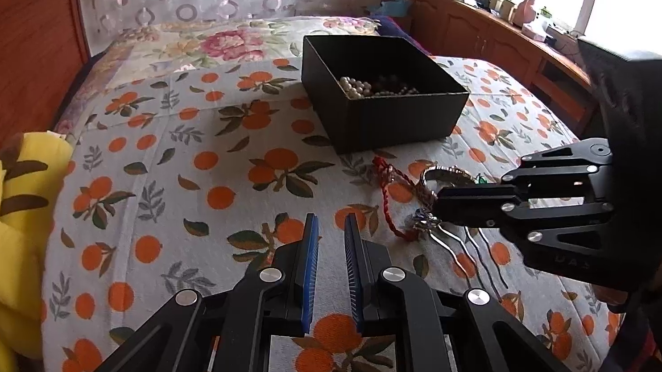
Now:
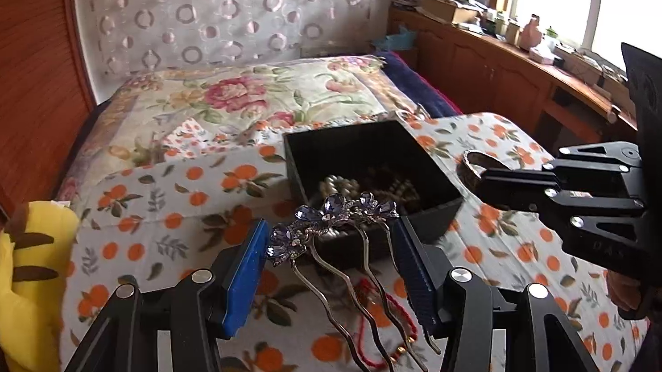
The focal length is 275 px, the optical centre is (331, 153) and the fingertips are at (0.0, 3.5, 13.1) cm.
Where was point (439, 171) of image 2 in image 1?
[445, 73]
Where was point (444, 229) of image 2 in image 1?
[450, 131]
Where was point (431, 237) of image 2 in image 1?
[439, 134]
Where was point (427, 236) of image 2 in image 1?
[435, 130]
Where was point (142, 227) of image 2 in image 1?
[154, 121]
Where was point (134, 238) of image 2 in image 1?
[145, 131]
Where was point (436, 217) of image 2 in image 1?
[446, 103]
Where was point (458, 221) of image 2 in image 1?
[460, 128]
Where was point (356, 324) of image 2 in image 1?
[378, 196]
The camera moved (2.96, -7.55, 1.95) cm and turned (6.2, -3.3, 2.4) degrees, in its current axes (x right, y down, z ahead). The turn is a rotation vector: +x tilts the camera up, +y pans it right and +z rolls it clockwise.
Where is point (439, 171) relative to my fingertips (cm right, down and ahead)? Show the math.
Match in image 1: (445, 73)
Lens distortion: too large to triangulate
Depth: about 23.8 cm
Right of the camera: about 9.8 cm
Down from the camera: about 1.6 cm
Offset = (right, down, depth) - fingertips = (9.8, 1.6, 23.8) - (0.0, 3.5, 13.1) = (9.8, -1.9, 10.7) cm
Between the fingers? no
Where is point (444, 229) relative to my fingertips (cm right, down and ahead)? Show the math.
Match in image 1: (450, 131)
Lens distortion: too large to triangulate
Depth: about 23.2 cm
Right of the camera: about 10.4 cm
Down from the camera: about 7.0 cm
Offset = (right, down, depth) - fingertips = (10.4, 7.0, 23.2) - (0.0, 3.5, 13.1) = (10.4, 3.5, 10.1) cm
Between the fingers? no
